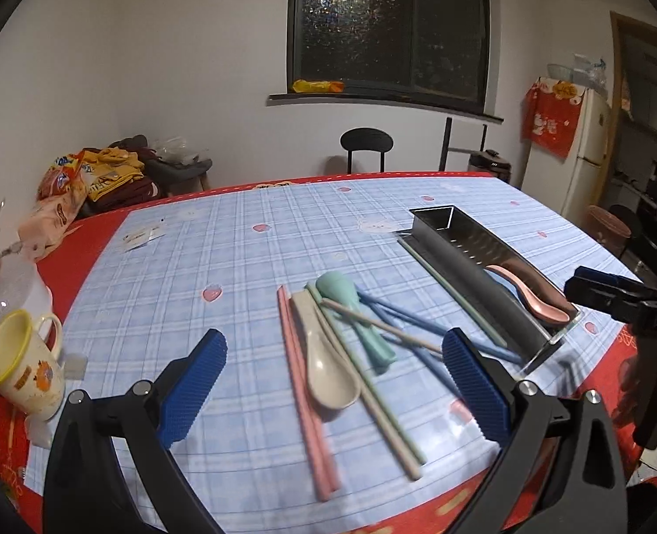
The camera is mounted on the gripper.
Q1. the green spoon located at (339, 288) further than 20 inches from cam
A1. nope

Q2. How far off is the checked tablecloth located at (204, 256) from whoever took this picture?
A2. Maybe 36.1 centimetres.

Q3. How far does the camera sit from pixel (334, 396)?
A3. Around 19.1 centimetres.

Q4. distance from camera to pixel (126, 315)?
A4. Pixel (126, 315) sits about 26.0 centimetres away.

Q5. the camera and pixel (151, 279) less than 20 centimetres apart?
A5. nope

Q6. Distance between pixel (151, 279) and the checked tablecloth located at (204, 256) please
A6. Estimated: 8.6 centimetres.

